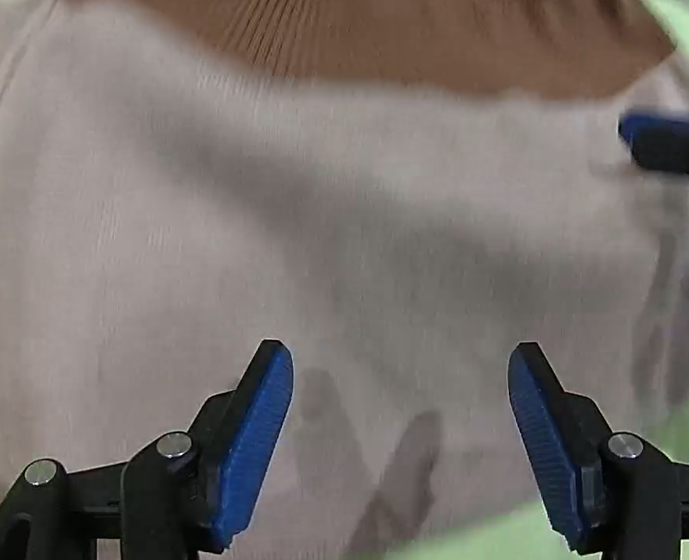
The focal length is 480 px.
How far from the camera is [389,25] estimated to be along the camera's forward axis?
0.200 metres

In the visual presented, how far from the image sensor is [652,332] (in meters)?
0.188

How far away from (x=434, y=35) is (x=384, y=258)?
0.119 meters

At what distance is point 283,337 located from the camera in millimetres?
148

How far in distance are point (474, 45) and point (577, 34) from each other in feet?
0.316

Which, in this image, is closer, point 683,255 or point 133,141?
point 133,141

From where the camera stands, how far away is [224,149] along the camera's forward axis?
6.56 inches

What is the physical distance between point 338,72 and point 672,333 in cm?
19.6

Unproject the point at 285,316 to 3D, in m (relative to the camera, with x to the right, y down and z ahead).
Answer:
(-0.019, 0.012, 0.150)

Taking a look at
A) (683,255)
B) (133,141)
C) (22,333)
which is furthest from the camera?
(683,255)

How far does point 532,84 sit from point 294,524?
0.216 metres

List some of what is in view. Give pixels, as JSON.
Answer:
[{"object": "ribbed brown band", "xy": [377, 13]}]

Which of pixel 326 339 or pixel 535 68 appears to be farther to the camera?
pixel 535 68

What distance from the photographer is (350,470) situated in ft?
0.457

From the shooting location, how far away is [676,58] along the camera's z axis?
284mm

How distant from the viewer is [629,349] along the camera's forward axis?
182mm

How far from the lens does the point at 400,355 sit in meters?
0.155

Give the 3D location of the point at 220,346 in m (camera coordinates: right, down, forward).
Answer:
(-0.039, 0.021, 0.146)
